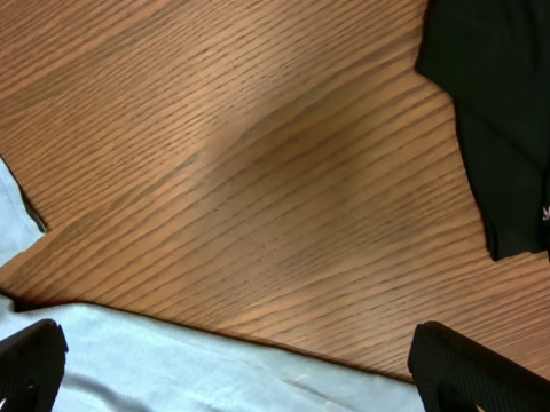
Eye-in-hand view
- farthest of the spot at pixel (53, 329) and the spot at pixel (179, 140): The spot at pixel (179, 140)
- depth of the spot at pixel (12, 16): 222 mm
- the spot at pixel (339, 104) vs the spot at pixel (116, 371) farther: The spot at pixel (116, 371)
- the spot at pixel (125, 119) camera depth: 241 mm
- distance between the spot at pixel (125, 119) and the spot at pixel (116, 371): 205 mm
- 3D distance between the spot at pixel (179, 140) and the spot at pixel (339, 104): 107 mm
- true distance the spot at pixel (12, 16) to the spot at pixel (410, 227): 298 mm
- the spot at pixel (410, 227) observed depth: 264 mm
